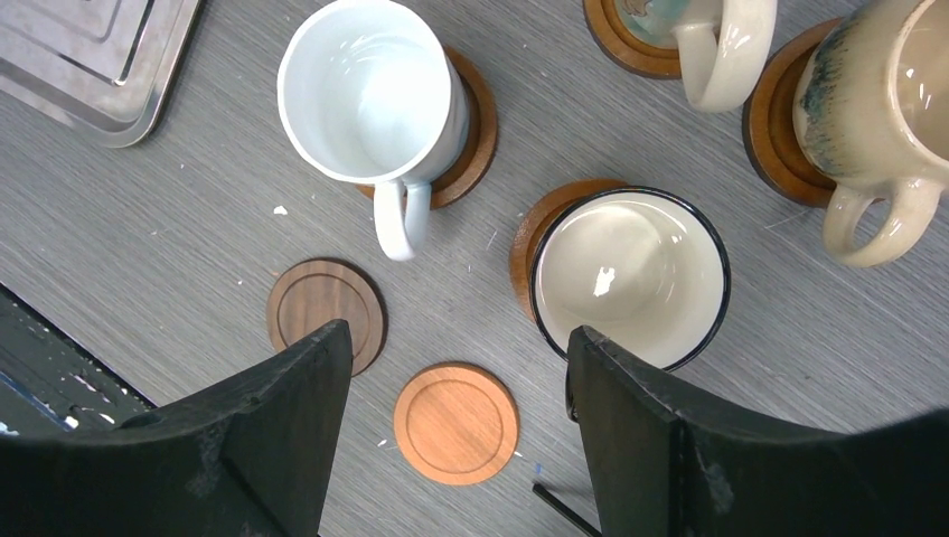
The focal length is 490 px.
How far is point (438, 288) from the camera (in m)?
0.338
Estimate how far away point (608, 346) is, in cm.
11.8
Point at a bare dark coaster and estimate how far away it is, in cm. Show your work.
Pixel: (786, 170)
Opposite edges: (788, 197), (792, 40)
Apparent size = √((792 - 788)² + (197 - 40)²) = 157 px
Real size ≈ 9.2 cm
Depth = focal length · real size / apparent size = 490 · 9.2 / 157 = 28.7 cm
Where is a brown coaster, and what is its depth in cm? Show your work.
Pixel: (325, 291)
Opposite edges: (271, 294), (385, 330)
Apparent size = √((385 - 271)² + (330 - 294)²) = 120 px
Real size ≈ 8.8 cm
Depth = focal length · real size / apparent size = 490 · 8.8 / 120 = 35.9 cm
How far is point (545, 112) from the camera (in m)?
0.313
